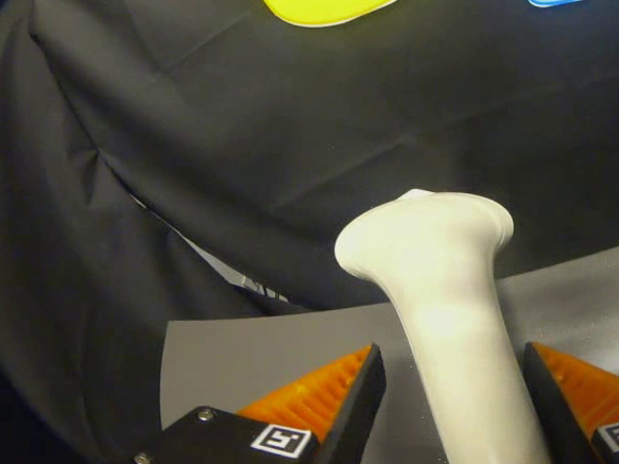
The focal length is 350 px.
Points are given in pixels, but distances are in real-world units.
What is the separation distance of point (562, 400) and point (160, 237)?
2.415ft

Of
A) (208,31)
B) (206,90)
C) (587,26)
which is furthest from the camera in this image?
(206,90)

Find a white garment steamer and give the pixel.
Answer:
[437,268]

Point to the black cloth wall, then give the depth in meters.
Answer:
(394, 98), 0.558 meters

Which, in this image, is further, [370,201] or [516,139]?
[370,201]

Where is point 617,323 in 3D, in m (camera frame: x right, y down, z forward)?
(0.149, 0.060, 0.120)

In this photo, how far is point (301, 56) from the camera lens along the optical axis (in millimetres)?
520

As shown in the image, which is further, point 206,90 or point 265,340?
point 206,90

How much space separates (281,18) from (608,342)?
2.046ft

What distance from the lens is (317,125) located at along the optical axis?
604 mm

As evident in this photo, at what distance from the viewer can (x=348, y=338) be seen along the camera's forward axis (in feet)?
0.706

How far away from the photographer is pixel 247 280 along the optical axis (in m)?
0.781

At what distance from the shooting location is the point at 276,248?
74.8cm

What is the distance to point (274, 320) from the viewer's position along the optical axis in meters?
0.264

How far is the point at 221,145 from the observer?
623mm

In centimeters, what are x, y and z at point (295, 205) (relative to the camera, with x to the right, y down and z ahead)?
(-2.9, -5.9, 69.9)

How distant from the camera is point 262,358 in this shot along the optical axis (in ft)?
0.827

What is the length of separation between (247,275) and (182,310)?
0.180m

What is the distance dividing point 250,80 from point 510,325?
0.566m
